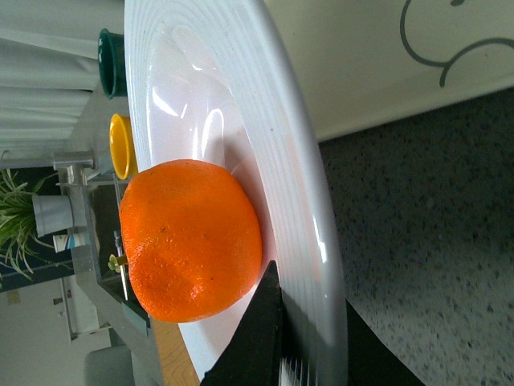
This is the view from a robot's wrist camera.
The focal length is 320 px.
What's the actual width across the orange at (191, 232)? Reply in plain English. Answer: I'd estimate 57 millimetres.
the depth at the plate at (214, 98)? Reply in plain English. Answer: Looks like 165 millimetres.
